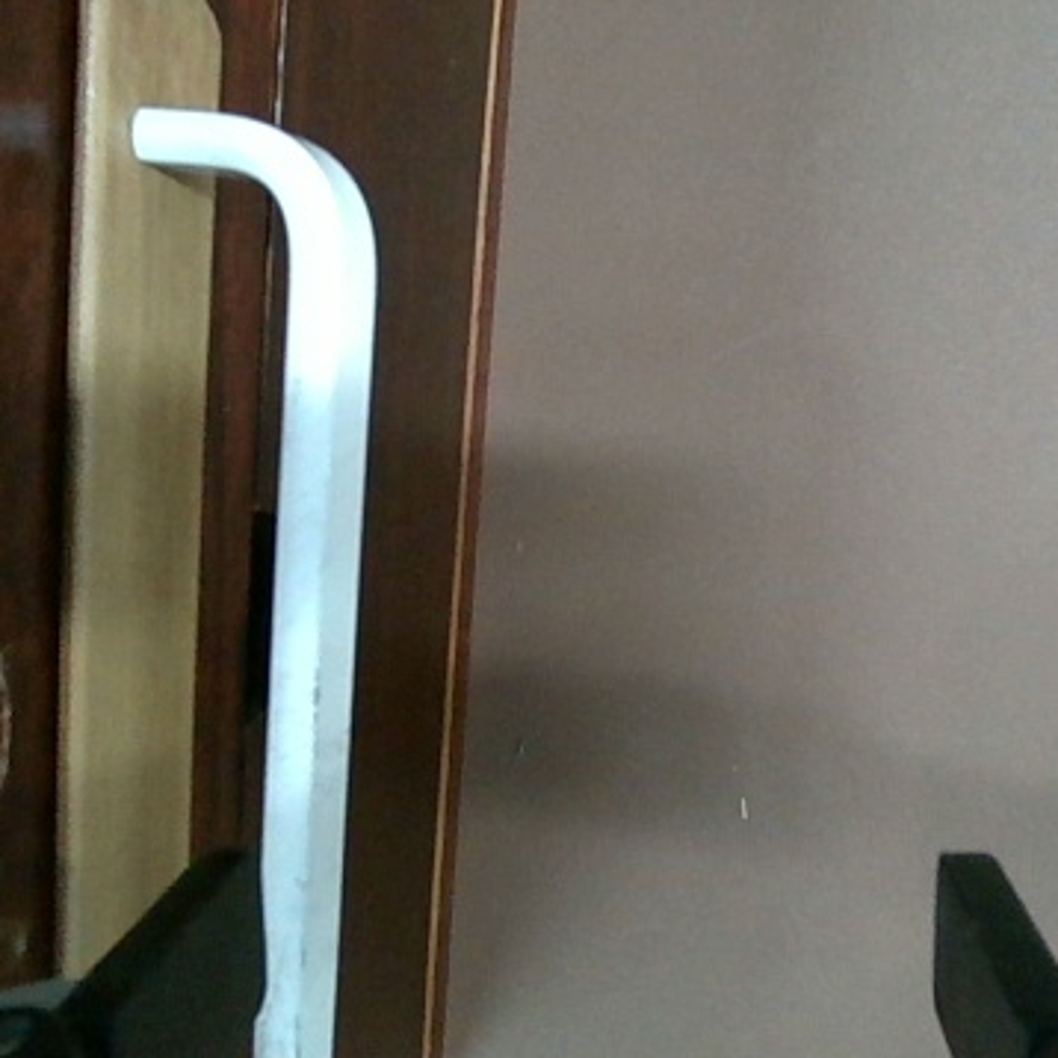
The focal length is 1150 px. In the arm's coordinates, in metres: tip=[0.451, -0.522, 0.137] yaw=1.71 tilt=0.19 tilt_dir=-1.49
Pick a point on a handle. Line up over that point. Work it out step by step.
Handle: pixel (323, 208)
Going straight down, the gripper lands at: (737, 670)
Gap right in the image ≈ -0.032 m
Gap up in the image ≈ 0.099 m
Image right, in the arm's axes = (cos(yaw), sin(yaw)) = (cos(1.71), sin(1.71)) = (-0.139, 0.990)
Image up, in the arm's axes = (-sin(yaw), cos(yaw)) = (-0.990, -0.139)
Move = gap right × image right + gap up × image up = -0.032 × (-0.139, 0.990) + 0.099 × (-0.990, -0.139) = (-0.094, -0.045) m
Target = tip + move = (0.451, -0.522) + (-0.094, -0.045) = (0.357, -0.567) m
Distance to move = √((-0.094)² + (-0.045)²) = 0.104 m
Lined up already (within 0.02 m)? 0.104 ≥ 0.02, so no
